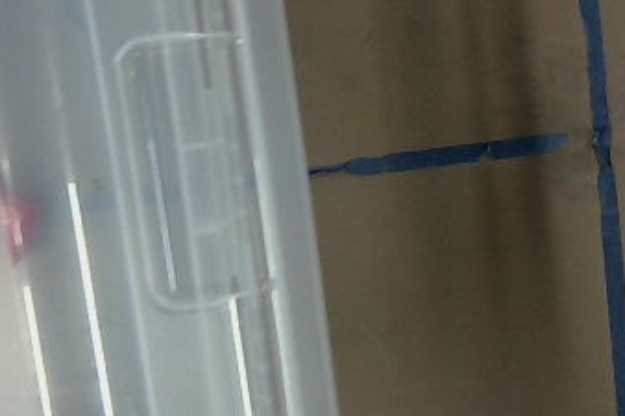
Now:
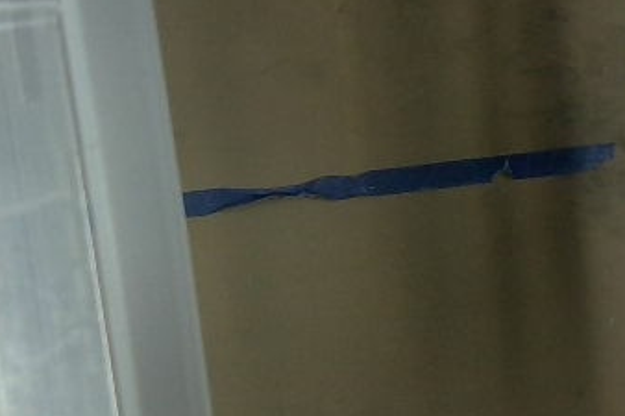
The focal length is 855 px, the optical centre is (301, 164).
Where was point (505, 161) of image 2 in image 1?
[488, 146]
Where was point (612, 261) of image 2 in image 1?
[569, 219]
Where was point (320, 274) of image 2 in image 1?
[355, 230]
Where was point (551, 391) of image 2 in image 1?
[526, 316]
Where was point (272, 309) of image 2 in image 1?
[320, 256]
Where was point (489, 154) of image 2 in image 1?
[476, 141]
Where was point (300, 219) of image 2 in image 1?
[340, 189]
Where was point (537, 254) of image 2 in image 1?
[513, 213]
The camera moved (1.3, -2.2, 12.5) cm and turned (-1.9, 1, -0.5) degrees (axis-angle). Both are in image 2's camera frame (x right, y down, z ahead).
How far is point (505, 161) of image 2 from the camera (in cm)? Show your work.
Same point in image 1: (488, 146)
Lens distortion: small
Without the rotation = (488, 146) rotated by (1.9, -1, 0.5) degrees = (473, 119)
Disparity in y = 119 - 161 = -42 px
Pixels from centre = 119 - 164 = -45 px
Depth = (focal length * move down - pixels from centre * move ahead) / disparity = (855 * (-2.2) - (-45) * 12.5) / (-42) = (-1881 - (-562.5)) / (-42) = -1318.5 / (-42) = 31.4 cm
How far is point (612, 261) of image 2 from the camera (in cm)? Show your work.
Same point in image 1: (569, 219)
Lens distortion: small
Without the rotation = (569, 219) rotated by (1.9, -1, 0.5) degrees = (552, 193)
Disparity in y = 193 - 261 = -68 px
Pixels from centre = 193 - 164 = 29 px
Depth = (focal length * move down - pixels from centre * move ahead) / disparity = (855 * (-2.2) - 29 * 12.5) / (-68) = (-1881 - 362.5) / (-68) = -2243.5 / (-68) = 33.0 cm
